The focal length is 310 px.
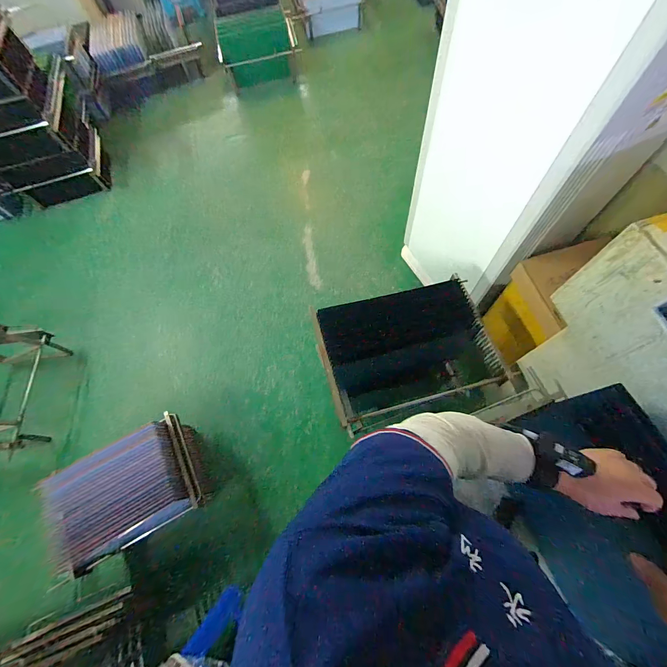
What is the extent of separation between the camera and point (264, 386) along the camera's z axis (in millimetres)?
1544

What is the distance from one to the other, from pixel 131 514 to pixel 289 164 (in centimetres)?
219.5

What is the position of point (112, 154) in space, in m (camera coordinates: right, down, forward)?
(-1.530, -1.240, 2.161)

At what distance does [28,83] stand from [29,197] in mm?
584

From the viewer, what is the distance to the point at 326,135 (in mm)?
2229

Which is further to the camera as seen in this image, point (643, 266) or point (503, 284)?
point (503, 284)

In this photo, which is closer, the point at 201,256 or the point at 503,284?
the point at 503,284

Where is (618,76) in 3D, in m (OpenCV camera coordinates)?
(0.544, -0.490, 0.595)

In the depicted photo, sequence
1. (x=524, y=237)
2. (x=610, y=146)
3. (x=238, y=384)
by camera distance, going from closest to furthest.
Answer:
(x=610, y=146) < (x=524, y=237) < (x=238, y=384)

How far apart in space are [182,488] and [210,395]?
0.494 metres

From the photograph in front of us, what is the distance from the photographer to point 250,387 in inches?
61.04

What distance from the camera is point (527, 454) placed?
0.442 m

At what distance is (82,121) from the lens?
2.054 meters

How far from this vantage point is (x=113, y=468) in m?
1.086

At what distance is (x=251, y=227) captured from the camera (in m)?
1.984

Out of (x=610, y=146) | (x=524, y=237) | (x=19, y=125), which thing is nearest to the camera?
(x=610, y=146)

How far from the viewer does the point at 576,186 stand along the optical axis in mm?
820

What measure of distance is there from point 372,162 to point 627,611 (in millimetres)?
2238

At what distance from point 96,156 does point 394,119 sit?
2015 millimetres

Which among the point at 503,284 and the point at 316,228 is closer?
the point at 503,284

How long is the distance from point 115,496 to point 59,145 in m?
1.997

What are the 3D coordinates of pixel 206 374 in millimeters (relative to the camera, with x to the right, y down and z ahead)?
(-650, 208, 1602)

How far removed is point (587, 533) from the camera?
473 mm
